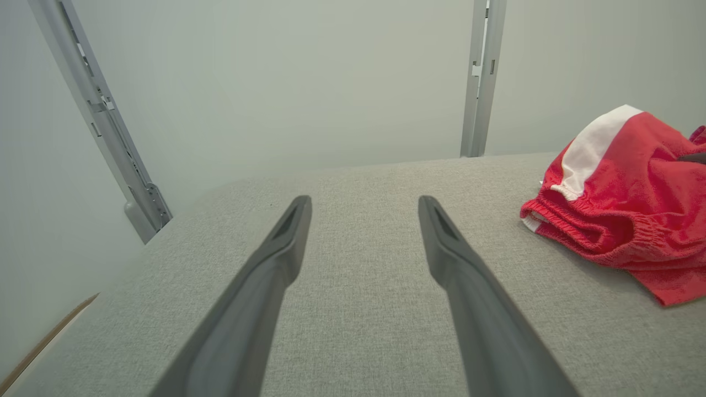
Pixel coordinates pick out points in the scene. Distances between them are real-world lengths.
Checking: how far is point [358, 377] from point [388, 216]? ~0.182 m
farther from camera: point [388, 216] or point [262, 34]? point [262, 34]
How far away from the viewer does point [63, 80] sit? ~0.551 m
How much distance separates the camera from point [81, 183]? ~0.584 m
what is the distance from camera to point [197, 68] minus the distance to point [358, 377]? ~0.482 m
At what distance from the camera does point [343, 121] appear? ~0.739 m
